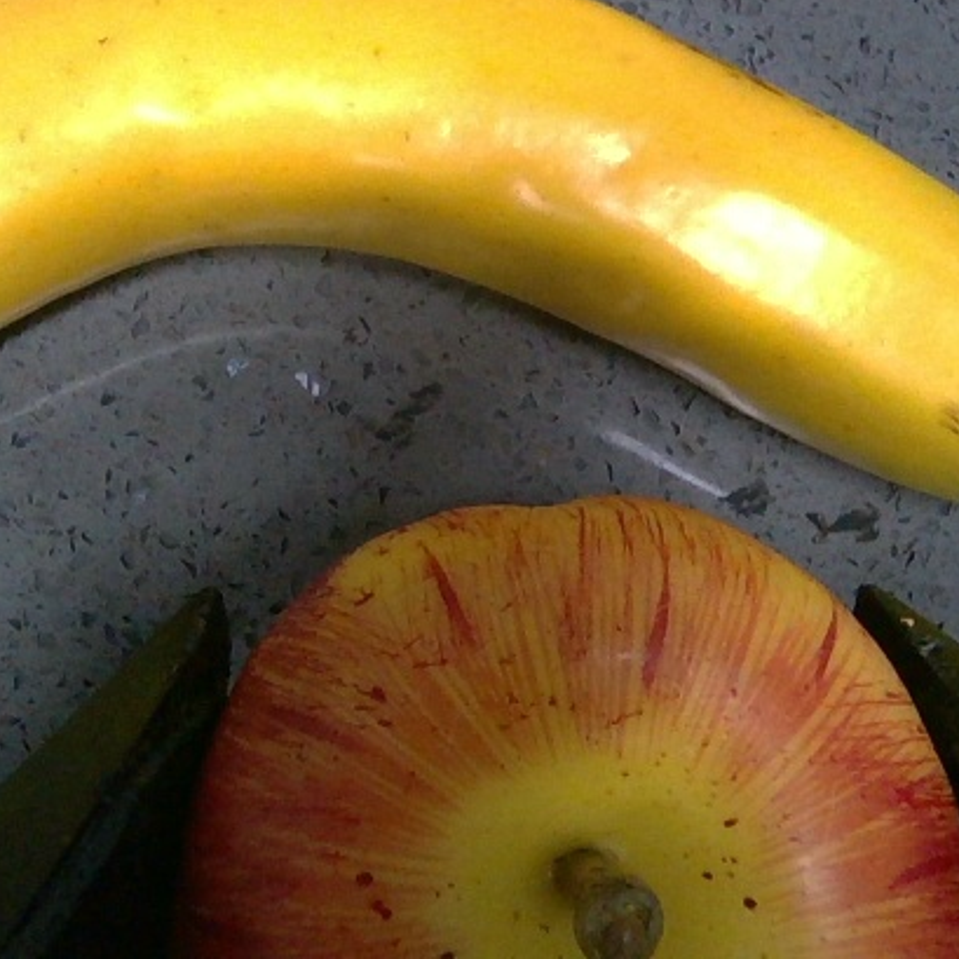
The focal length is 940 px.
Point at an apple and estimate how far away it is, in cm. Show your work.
Pixel: (580, 751)
Edges: (219, 728), (922, 728)
Apparent span = 922 - 219 = 703 px
True span: about 5.6 cm
Distance from the camera = focal length * true span / apparent span = 940 * 5.6 / 703 = 7.5 cm
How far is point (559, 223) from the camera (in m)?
0.114
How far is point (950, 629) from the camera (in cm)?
13.7
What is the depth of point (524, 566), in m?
0.073
